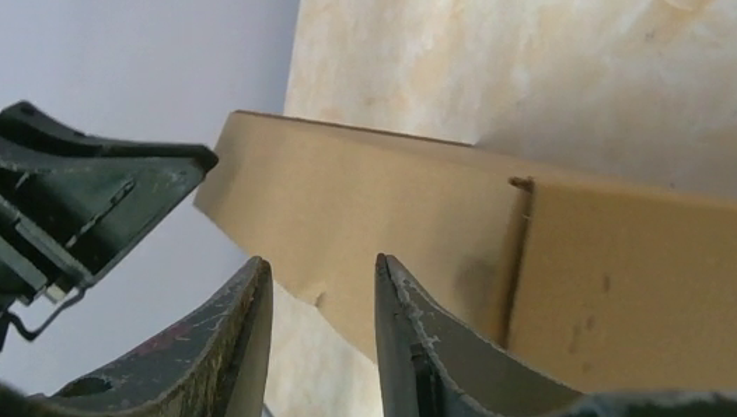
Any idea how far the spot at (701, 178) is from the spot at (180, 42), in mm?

655 millimetres.

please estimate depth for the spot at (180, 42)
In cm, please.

76.9 centimetres.

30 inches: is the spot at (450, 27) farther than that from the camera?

No.

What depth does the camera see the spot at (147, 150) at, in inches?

12.0 inches.

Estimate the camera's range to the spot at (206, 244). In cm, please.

83.8 centimetres.

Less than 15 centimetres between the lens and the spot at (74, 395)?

Yes.

